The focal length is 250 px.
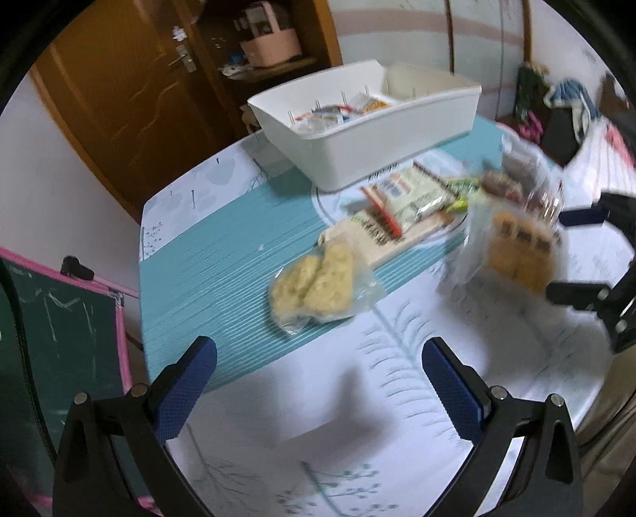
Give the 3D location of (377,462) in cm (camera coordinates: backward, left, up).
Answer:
(-13.6, -4.6, -14.4)

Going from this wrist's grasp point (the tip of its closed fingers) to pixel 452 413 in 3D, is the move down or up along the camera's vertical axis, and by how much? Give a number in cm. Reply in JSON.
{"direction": "down", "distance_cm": 2.1}

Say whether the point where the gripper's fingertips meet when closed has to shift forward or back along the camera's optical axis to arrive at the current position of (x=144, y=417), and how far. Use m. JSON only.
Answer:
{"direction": "back", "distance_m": 0.080}

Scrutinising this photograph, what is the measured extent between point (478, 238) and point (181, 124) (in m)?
1.504

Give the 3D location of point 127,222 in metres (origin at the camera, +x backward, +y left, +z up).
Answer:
(-1.171, 1.181, 0.292)

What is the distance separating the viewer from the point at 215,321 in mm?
231

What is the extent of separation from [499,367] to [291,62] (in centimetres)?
107.4

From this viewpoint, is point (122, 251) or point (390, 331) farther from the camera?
point (122, 251)

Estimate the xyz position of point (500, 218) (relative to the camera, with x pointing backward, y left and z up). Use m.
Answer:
(-0.167, -0.161, 0.044)

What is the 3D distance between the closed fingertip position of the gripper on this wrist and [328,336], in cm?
7.2

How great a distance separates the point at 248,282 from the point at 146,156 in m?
1.420

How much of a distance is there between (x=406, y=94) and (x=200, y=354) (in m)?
0.547

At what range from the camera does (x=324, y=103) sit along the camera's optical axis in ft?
1.311

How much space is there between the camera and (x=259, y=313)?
8.83 inches

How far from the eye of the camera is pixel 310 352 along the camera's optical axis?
0.195m

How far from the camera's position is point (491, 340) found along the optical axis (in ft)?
0.524

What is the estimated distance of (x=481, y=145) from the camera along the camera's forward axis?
28.3cm

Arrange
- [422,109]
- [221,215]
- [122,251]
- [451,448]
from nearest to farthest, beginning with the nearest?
[451,448], [422,109], [221,215], [122,251]

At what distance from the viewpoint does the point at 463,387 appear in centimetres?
6.9

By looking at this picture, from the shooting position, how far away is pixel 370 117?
0.690 ft

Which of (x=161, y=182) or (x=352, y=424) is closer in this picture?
(x=352, y=424)

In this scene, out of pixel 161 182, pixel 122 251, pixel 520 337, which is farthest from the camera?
pixel 161 182

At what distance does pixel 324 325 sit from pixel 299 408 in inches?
2.88

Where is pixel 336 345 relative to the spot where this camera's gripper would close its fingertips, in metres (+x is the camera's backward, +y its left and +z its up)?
(-0.063, -0.017, -0.027)

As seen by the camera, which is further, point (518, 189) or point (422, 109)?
point (422, 109)

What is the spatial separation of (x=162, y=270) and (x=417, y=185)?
0.331 m

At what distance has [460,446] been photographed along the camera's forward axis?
0.125 meters
